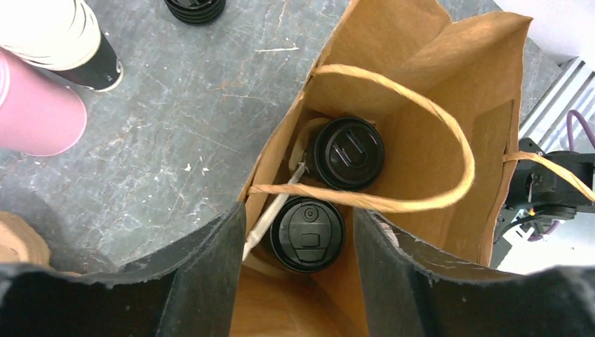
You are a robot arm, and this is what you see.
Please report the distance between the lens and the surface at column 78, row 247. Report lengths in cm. 40.8 centimetres
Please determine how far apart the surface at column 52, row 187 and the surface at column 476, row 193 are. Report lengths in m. 0.503 metres
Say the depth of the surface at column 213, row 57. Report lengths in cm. 46.6 centimetres
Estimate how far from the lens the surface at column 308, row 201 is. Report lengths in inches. 13.4 inches
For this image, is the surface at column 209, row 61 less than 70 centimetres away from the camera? yep
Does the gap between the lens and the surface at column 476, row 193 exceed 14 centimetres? yep
